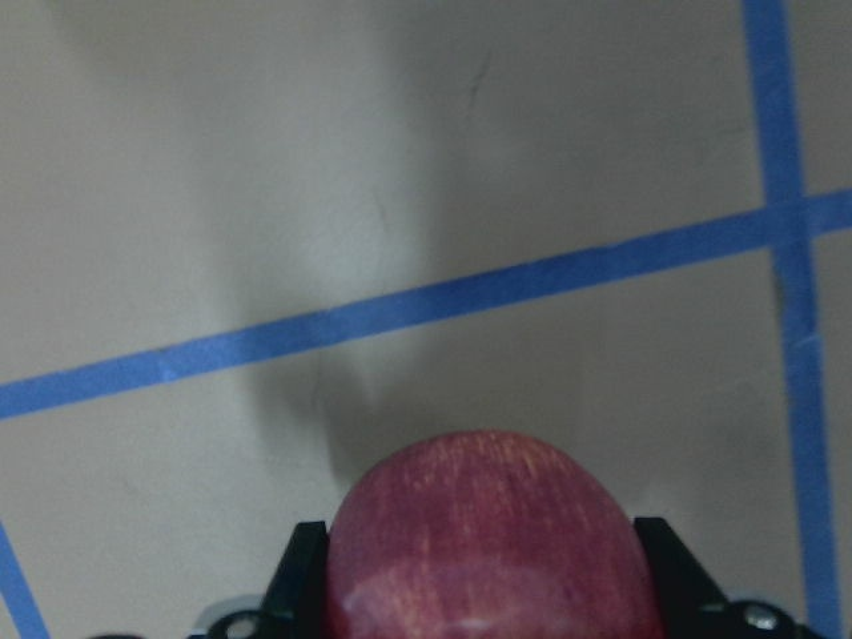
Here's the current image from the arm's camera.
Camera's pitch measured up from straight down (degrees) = 13
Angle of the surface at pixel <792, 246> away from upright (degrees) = 90
